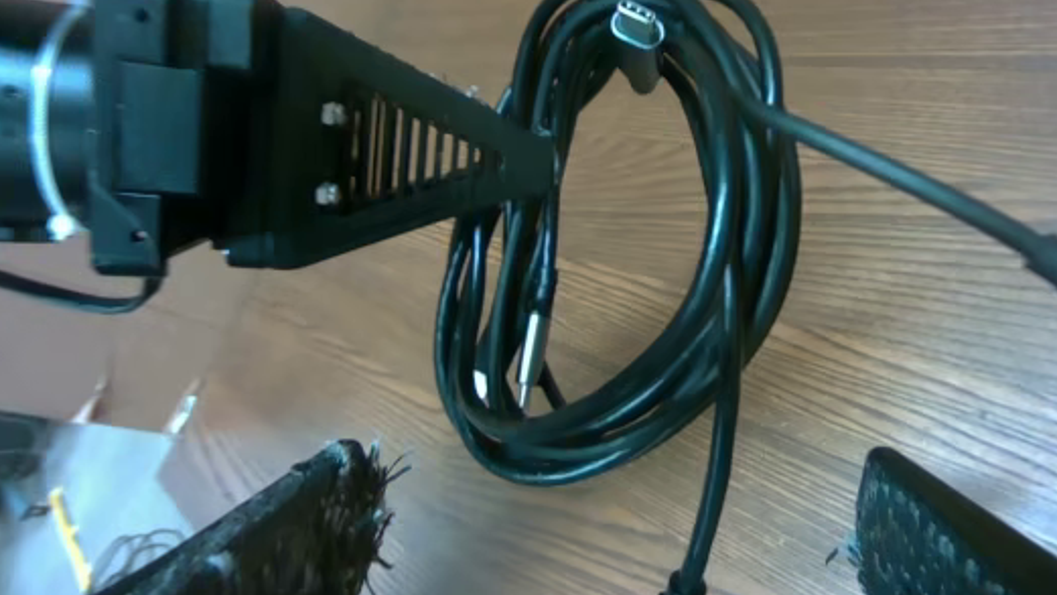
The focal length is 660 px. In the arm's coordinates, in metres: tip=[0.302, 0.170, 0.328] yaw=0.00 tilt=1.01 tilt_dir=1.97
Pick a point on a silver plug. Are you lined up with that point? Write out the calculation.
Silver plug: pixel (538, 321)
Where the gripper would land if lowered vertically: (954, 543)
Error right in the image ~ -0.070 m
Error up in the image ~ 0.055 m
Image right, in the arm's axes = (cos(yaw), sin(yaw)) = (cos(0.00), sin(0.00)) = (1.000, 0.000)
Image up, in the arm's axes = (-sin(yaw), cos(yaw)) = (0.000, 1.000)
Move = error right * image right + error up * image up = -0.070 * (1.000, 0.000) + 0.055 * (0.000, 1.000) = (-0.070, 0.055) m
Target = tip + move = (0.302, 0.170) + (-0.070, 0.055) = (0.232, 0.225) m
Distance to move = sqrt((-0.070)**2 + 0.055**2) = 0.089 m
Lined up (within 0.02 m)? 0.089 >= 0.02, so no
